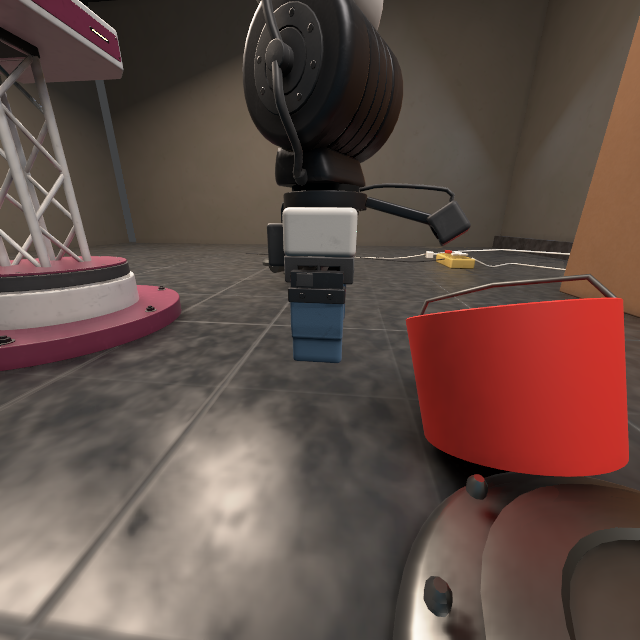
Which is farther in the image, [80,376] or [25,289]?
[25,289]

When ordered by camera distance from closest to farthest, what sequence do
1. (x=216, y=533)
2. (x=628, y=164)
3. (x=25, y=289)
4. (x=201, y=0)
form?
(x=216, y=533) → (x=25, y=289) → (x=628, y=164) → (x=201, y=0)

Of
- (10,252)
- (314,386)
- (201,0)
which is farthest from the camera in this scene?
(201,0)

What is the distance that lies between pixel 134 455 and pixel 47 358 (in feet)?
1.247

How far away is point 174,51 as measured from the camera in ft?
9.696

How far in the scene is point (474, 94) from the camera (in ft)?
9.211

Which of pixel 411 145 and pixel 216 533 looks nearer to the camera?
pixel 216 533

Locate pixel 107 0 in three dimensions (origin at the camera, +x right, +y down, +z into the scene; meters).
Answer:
(-2.178, -3.274, 2.868)

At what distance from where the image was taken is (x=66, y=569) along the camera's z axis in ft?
0.727

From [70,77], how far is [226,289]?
710 millimetres

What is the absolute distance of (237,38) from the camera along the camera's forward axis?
2862 mm

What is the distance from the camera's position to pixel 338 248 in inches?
7.95

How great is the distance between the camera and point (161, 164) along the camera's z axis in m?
3.336

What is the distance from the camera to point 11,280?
22.27 inches

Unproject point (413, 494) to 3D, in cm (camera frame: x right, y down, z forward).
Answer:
(9.5, 17.7, 28.5)

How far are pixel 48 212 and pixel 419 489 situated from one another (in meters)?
3.825

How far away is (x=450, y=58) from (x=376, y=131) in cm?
370.0

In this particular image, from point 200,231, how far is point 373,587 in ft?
12.832

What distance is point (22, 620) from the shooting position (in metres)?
0.193

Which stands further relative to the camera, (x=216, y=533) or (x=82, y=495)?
(x=82, y=495)

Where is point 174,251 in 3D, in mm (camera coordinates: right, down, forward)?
(-1356, -638, 2608)

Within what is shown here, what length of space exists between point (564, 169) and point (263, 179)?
2855mm

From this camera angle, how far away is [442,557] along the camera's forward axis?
0.206 m
